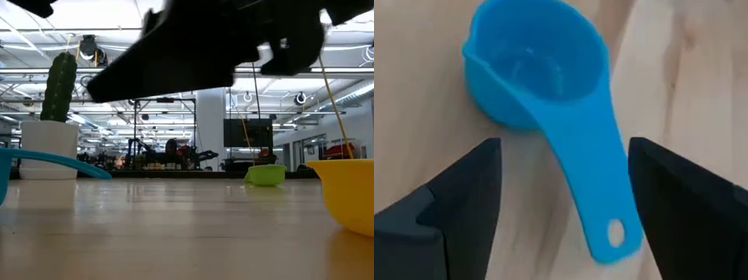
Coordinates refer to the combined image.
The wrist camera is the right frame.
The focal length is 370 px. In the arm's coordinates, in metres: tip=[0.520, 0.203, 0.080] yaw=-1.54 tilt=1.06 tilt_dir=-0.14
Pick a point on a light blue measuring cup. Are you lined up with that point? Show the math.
Light blue measuring cup: at (538, 62)
Spot straight below the gripper: (505, 228)
Error right in the picture ~ 0.012 m
Error up in the picture ~ 0.090 m
Picture right, in the arm's axes = (cos(yaw), sin(yaw)) = (cos(-1.54), sin(-1.54)) = (0.031, -1.000)
Picture up, in the arm's axes = (-sin(yaw), cos(yaw)) = (1.000, 0.031)
Move = error right * picture right + error up * picture up = 0.012 * (0.031, -1.000) + 0.090 * (1.000, 0.031) = (0.090, -0.009) m
Target = tip + move = (0.520, 0.203) + (0.090, -0.009) = (0.610, 0.194) m
Length of the move = sqrt(0.090**2 + (-0.009)**2) = 0.090 m
Lined up (within 0.02 m)? 0.090 >= 0.02, so no
